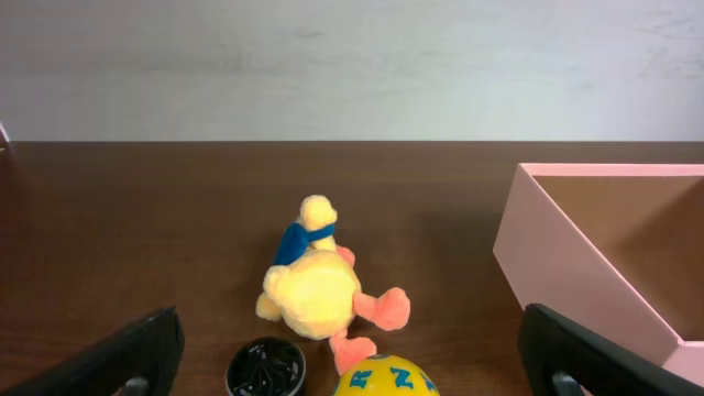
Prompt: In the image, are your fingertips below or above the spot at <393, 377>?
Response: Above

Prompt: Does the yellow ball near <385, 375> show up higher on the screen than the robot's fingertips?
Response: No

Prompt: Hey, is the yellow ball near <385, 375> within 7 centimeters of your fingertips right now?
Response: No

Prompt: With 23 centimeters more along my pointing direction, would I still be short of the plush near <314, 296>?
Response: No

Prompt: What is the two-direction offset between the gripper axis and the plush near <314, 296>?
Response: Left 2.8 centimeters, down 10.3 centimeters

